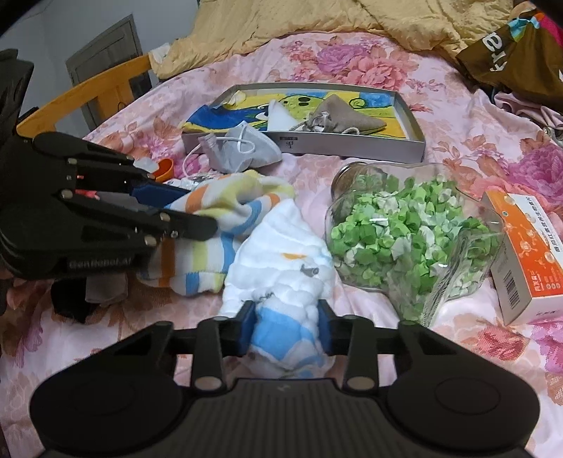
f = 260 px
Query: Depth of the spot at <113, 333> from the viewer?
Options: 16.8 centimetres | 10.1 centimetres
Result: 16.8 centimetres
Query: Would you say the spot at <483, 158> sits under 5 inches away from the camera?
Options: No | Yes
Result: No
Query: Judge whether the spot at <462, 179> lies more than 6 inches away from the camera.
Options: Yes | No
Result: Yes
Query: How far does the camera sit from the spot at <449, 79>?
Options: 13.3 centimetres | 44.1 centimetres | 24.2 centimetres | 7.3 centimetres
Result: 44.1 centimetres
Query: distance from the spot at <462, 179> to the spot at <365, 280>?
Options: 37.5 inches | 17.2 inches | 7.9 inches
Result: 7.9 inches
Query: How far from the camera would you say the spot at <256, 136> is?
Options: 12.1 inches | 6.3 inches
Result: 12.1 inches
